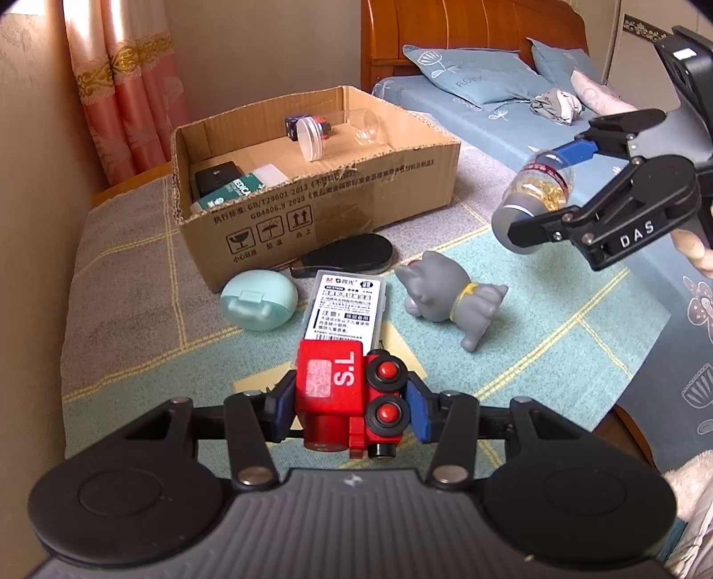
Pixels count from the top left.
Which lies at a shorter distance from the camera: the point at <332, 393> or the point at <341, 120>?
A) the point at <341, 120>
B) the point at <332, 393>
B
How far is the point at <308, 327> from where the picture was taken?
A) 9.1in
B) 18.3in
A
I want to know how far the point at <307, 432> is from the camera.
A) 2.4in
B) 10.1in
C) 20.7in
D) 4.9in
D
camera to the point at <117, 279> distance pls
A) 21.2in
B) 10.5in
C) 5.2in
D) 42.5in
B
